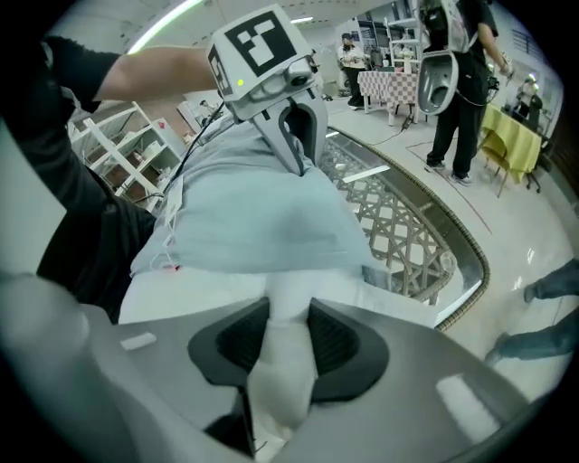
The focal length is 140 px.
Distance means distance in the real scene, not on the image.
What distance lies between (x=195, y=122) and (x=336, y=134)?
5056 mm

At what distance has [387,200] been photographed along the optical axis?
0.216 meters

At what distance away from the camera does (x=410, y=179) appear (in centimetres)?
21.2

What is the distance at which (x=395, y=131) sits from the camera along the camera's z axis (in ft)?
4.325

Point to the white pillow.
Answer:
(226, 294)

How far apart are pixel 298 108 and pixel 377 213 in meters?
0.204

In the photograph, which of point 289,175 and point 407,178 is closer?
point 289,175

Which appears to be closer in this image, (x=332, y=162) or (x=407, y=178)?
(x=407, y=178)

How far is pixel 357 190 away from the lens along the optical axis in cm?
25.2

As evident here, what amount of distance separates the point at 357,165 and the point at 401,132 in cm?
203.8

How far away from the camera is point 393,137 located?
1.262 m

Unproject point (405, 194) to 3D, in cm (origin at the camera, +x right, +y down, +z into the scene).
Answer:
(22.1, -6.8, 20.6)

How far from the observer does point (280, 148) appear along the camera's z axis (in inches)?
6.09

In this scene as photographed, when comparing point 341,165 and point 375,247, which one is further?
point 341,165

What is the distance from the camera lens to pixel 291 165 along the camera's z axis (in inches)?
6.57

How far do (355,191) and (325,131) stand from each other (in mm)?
139

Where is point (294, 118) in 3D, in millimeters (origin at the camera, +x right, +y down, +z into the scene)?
(9, -175, 174)

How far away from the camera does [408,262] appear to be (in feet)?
0.507
